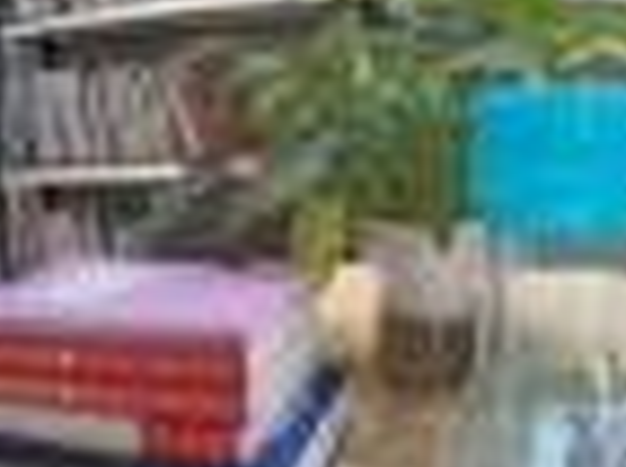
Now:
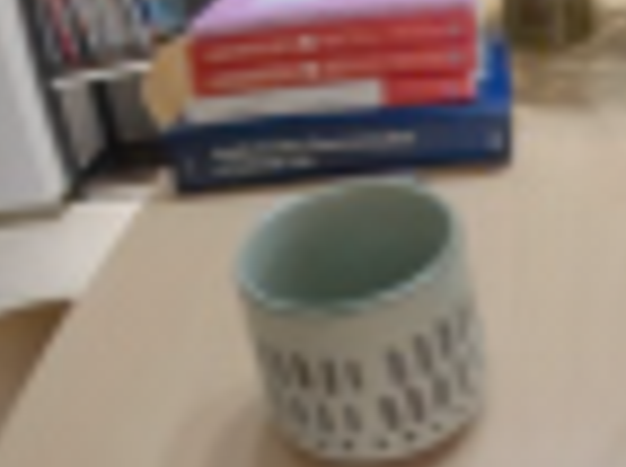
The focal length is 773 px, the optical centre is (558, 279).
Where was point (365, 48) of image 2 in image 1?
[124, 377]
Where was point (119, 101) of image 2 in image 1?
hidden
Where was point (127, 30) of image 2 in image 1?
hidden
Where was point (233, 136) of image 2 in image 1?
out of view
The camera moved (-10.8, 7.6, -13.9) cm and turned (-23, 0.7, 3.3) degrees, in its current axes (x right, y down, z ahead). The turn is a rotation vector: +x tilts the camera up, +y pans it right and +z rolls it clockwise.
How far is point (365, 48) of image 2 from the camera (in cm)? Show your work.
Same point in image 1: (124, 377)
Lens distortion: too large to triangulate
Depth ~ 49.2 cm
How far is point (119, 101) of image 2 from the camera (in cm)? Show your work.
Same point in image 1: hidden, so can't triangulate
Depth ~ 226.5 cm
